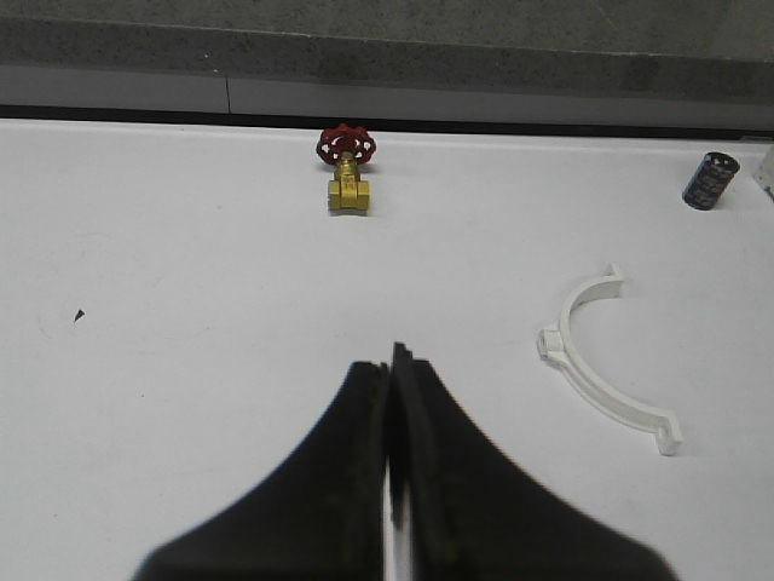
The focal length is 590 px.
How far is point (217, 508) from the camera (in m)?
0.33
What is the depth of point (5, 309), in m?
0.40
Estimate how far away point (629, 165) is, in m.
0.58
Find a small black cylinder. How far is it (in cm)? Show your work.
Location: (703, 193)
Endpoints: (697, 172), (724, 190)
Span in the image = √((724 − 697)² + (190 − 172)²) = 32 px
Actual span ≈ 2.8 cm
Depth = focal length × actual span ÷ span in the image = 590 × 2.8 ÷ 32 = 51.6 cm
